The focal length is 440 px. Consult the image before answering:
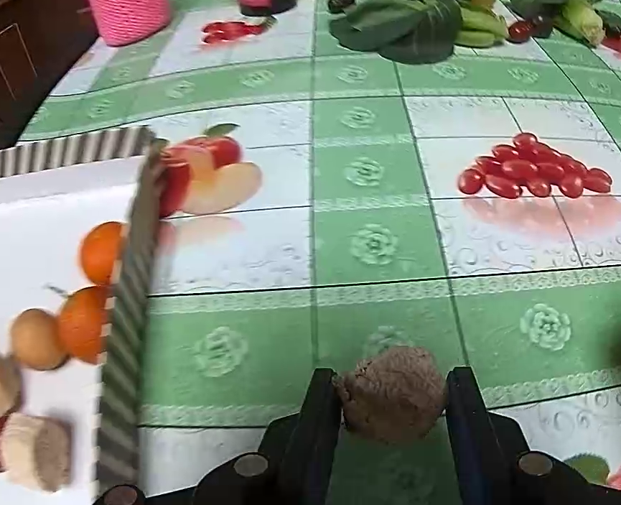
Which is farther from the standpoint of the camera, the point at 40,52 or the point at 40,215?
the point at 40,52

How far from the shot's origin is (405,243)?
0.197m

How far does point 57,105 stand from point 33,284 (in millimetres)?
198

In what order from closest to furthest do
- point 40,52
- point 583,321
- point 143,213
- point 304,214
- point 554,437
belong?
point 554,437 < point 583,321 < point 143,213 < point 304,214 < point 40,52

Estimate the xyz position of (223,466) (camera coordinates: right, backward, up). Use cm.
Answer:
(-1.9, -8.0, -4.2)

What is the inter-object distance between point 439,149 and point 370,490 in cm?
17.9

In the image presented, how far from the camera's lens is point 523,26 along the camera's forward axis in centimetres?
30.7

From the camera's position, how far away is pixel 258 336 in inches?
6.94

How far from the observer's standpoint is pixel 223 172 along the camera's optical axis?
9.38 inches

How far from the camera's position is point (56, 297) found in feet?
0.621

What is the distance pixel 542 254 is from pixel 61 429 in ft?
0.727

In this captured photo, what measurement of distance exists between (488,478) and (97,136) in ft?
0.747

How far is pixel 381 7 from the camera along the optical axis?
30.9 centimetres

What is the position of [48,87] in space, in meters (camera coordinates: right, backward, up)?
(-0.246, -0.334, 0.148)

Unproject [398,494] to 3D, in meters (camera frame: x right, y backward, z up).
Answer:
(0.027, -0.131, -0.081)

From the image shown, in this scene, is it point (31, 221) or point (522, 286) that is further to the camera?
point (31, 221)

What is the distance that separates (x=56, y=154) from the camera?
213mm

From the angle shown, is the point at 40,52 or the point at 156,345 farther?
the point at 40,52

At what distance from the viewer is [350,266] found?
193 millimetres

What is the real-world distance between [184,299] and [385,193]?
0.109m

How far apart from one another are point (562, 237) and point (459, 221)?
53 millimetres

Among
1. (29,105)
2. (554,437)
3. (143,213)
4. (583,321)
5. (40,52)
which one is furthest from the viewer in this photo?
(40,52)

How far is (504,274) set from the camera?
18.1 centimetres
